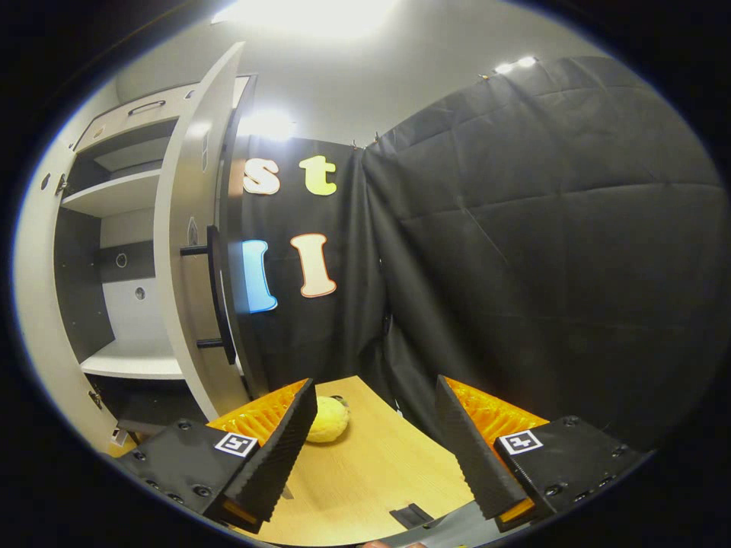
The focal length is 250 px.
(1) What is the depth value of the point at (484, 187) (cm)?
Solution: Somewhere near 68.2 cm.
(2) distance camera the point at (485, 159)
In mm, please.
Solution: Depth: 656 mm.
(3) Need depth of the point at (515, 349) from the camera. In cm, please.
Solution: Roughly 62.9 cm from the viewpoint.
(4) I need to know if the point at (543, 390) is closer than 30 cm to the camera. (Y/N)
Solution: N
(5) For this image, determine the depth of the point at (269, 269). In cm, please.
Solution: Approximately 92.1 cm.
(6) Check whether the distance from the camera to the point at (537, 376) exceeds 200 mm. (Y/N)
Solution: Y
